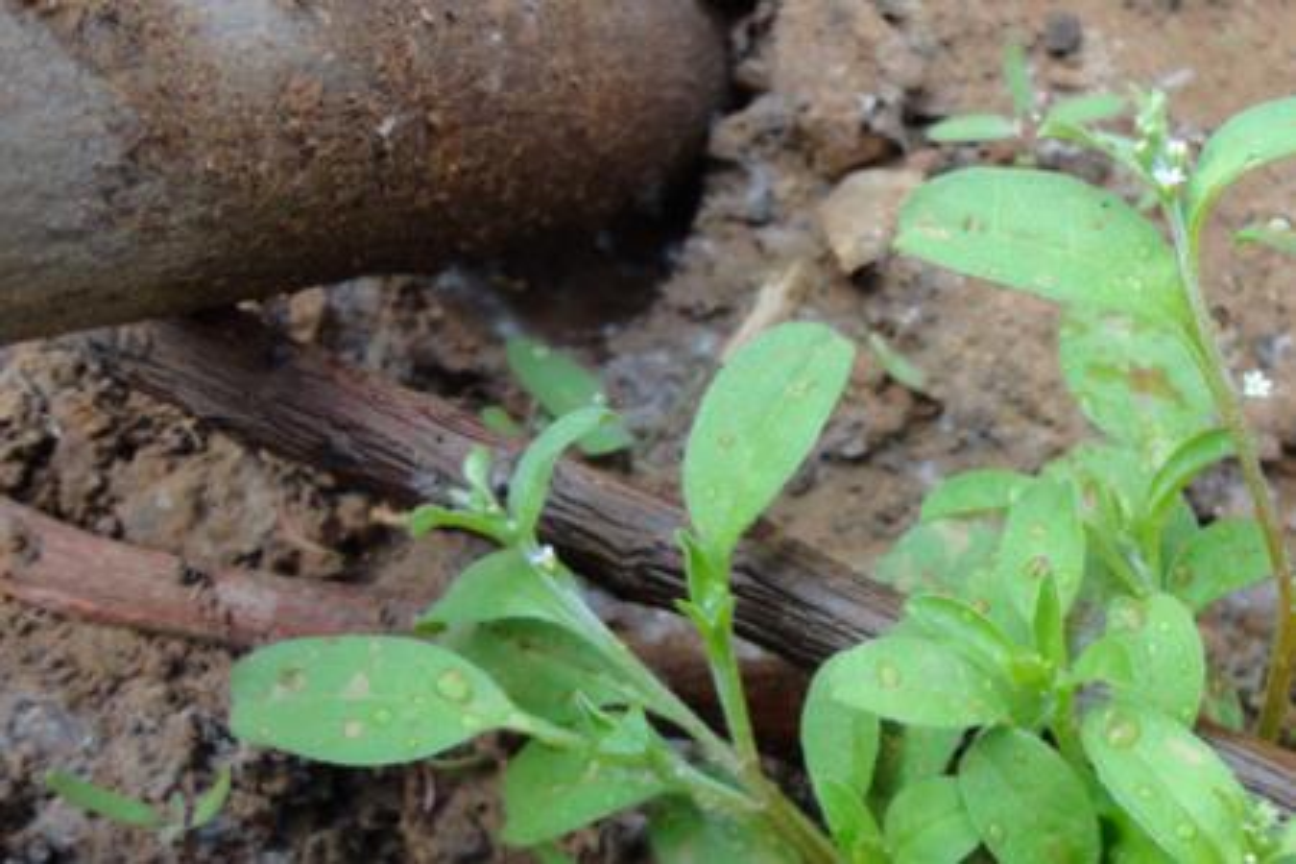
Between the thin stalk at pixel (x=732, y=695) and the green seedling at pixel (x=1026, y=110), the one that lies farther from the camera is the green seedling.
The vector from the green leaf at pixel (x=364, y=701) to the small green sprout at pixel (x=145, y=810) has a length of 3.2 centimeters.
From the small rock at pixel (x=865, y=214) to the thin stalk at pixel (x=732, y=695) it is 8.4 centimeters.
The camera sees the small rock at pixel (x=865, y=214) at a depth of 30.0 centimeters.
Between the spot at pixel (x=139, y=194) and the spot at pixel (x=516, y=171), the lens is nearest to the spot at pixel (x=139, y=194).
The camera is separated from the green leaf at pixel (x=364, y=701) by 23.5 centimeters.
The actual distance between the green seedling at pixel (x=1026, y=110) and the spot at pixel (x=516, y=171) is close to 6.4 centimeters.
